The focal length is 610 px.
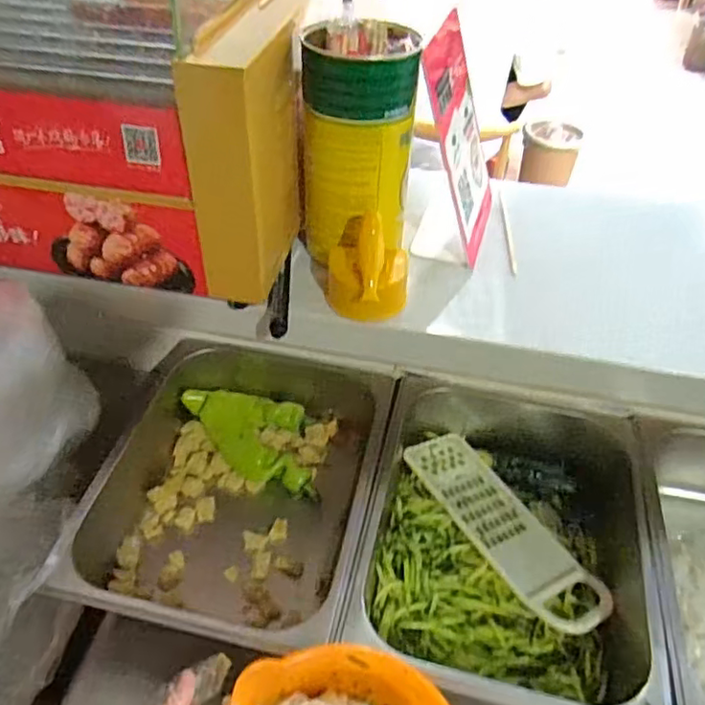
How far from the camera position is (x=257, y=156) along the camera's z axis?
46.6 centimetres

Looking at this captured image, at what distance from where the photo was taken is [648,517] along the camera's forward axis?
0.59m

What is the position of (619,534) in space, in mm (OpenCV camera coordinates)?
(261, 178, 601)

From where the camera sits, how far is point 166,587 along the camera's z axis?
61.1 cm

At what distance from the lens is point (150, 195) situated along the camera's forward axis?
1.608 feet

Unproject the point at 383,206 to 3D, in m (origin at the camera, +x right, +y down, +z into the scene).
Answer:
(0.029, -0.134, 0.565)

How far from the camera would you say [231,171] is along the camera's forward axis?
461 mm

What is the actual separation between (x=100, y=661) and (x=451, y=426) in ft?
1.51

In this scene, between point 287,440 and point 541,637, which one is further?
point 287,440

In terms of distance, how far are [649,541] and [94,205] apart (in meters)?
0.57

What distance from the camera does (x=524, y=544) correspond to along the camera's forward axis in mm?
649

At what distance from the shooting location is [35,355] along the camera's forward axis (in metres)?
0.55

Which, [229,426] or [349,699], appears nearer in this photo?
[349,699]

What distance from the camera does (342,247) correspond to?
0.57 m

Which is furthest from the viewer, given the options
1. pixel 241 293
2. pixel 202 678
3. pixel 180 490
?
pixel 180 490

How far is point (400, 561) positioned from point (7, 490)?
1.254ft

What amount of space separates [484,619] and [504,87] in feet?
5.44

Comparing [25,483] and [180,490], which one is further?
[180,490]

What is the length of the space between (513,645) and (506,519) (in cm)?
13.2

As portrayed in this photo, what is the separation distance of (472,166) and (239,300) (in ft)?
0.93

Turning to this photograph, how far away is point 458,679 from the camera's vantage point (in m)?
0.52

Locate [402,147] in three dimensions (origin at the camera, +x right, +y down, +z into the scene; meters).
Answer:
(0.044, -0.180, 0.540)

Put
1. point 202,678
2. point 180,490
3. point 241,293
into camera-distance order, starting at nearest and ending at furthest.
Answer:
point 202,678, point 241,293, point 180,490
